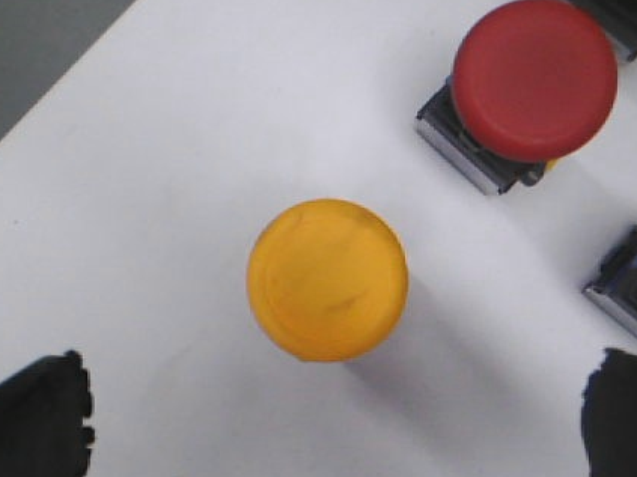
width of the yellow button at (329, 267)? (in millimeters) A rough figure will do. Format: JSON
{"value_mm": 37}
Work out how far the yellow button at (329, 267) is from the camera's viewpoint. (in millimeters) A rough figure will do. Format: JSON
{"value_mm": 172}
